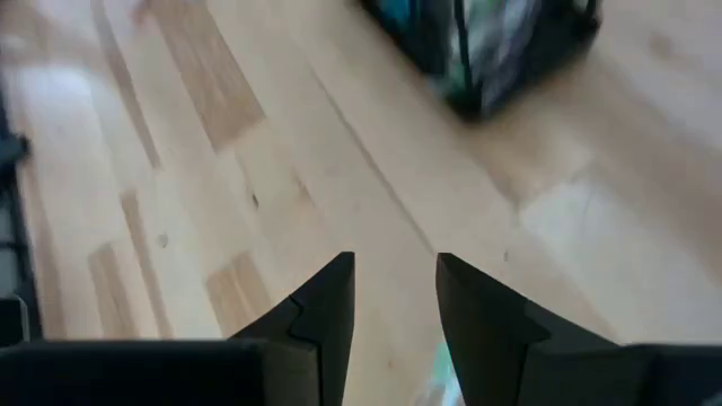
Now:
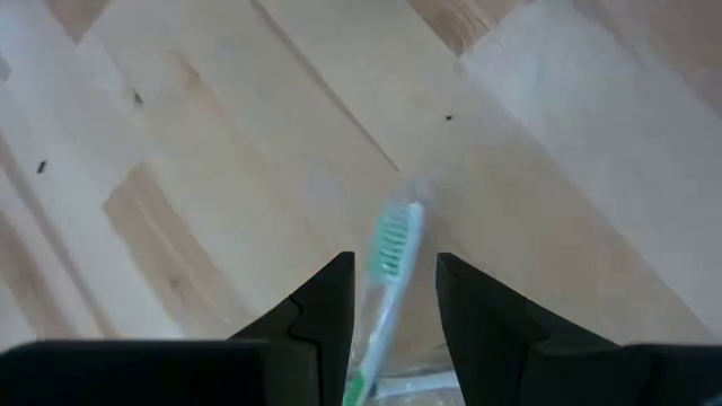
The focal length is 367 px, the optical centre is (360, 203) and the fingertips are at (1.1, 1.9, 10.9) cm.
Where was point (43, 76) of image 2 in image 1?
[185, 172]
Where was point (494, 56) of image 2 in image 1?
[545, 214]
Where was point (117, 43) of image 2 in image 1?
[249, 158]
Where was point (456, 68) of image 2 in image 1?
[514, 223]
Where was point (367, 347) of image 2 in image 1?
out of view
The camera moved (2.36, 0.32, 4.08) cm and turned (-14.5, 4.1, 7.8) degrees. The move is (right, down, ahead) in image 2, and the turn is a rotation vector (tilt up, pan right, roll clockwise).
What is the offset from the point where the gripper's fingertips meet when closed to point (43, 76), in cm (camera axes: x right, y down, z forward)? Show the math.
Match in image 1: (185, 172)
Lens distortion: small
Corrected for the turn = (185, 172) rotated by (14.5, -4.1, -7.8) degrees = (133, 100)
Parallax in x = 133 - 43 = 90 px
Pixels from centre = 133 - 360 = -227 px
Depth = (focal length × move right - pixels from centre × move ahead) / parallax = (367 × 2.36 - (-227) × 4.08) / 90 = (866.12 - (-926.16)) / 90 = 1792.28 / 90 = 19.9 cm
Right of the camera ≈ -17.4 cm
Down from the camera ≈ -7.0 cm
From the fingertips = (right, down, depth) - fingertips = (-17.4, -7.0, 19.9) - (1.1, 1.9, 10.9) = (-18.5, -8.9, 9.0) cm
Between the fingers? no
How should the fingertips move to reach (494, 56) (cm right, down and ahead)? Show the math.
Match in image 1: (545, 214)
Lens distortion: small
Corrected for the turn = (545, 214) rotated by (14.5, -4.1, -7.8) degrees = (512, 97)
Parallax in y = 97 - 56 = 41 px
Pixels from centre = 97 - 203 = -106 px
Depth = (focal length × move down - pixels from centre × move ahead) / parallax = (367 × 0.32 - (-106) × 4.08) / 41 = (117.44 - (-432.48)) / 41 = 549.92 / 41 = 13.4 cm
Right of the camera = (x - centre x) × depth / focal length = (494 - 360) × 13.4 / 367 = 4.9 cm
Down from the camera = (y - centre y) × depth / focal length = (56 - 203) × 13.4 / 367 = -5.4 cm
From the fingertips = (right, down, depth) - fingertips = (4.9, -5.4, 13.4) - (1.1, 1.9, 10.9) = (3.8, -7.3, 2.5) cm
Between the fingers? no
